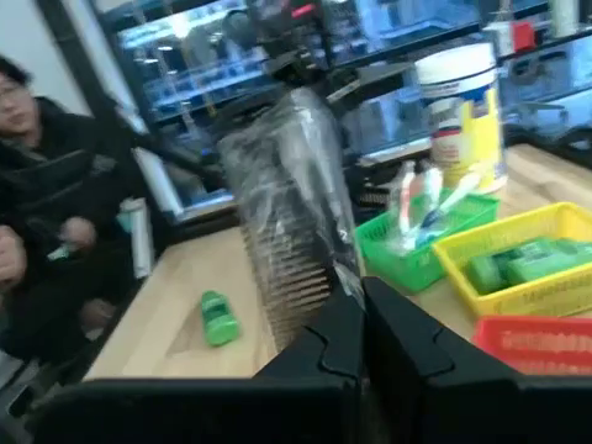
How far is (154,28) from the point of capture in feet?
10.807

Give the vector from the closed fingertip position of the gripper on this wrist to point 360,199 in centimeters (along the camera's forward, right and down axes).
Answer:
(55.9, 9.0, -5.7)

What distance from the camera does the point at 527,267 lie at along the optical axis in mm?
330

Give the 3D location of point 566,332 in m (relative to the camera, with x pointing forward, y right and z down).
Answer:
(0.271, 0.195, 0.080)

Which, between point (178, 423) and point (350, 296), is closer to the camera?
point (178, 423)

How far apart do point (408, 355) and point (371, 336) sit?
2.3 cm

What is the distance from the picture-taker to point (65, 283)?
91.5 centimetres

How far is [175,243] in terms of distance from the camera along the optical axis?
0.853 metres

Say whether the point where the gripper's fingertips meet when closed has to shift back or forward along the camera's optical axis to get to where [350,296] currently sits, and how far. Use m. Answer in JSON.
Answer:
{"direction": "back", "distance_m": 0.018}

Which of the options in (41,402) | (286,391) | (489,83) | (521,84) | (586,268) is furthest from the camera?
(521,84)

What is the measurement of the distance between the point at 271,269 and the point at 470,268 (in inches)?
12.85

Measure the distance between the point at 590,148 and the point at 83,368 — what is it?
2.700 ft

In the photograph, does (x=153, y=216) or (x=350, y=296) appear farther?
(x=153, y=216)

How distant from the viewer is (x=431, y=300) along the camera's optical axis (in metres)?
0.424

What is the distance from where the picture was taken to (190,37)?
331.3cm

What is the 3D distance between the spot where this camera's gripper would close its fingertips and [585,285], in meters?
0.309

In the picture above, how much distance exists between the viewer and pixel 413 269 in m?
0.423

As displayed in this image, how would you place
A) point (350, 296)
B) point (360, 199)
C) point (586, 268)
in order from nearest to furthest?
point (350, 296) → point (586, 268) → point (360, 199)

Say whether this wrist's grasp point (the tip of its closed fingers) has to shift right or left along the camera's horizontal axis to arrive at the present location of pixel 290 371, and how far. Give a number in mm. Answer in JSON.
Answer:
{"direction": "left", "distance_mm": 20}

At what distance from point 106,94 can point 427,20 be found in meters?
3.367

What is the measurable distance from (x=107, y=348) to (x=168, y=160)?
39.5 centimetres

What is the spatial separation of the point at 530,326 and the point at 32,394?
1.579 ft

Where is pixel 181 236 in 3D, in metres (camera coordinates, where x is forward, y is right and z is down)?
(0.853, -0.235, 0.030)

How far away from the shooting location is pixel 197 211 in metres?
0.936

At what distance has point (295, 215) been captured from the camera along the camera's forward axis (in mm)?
108

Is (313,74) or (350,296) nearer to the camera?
(350,296)

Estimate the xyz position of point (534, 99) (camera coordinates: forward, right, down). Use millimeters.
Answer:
(3481, 2189, -1128)
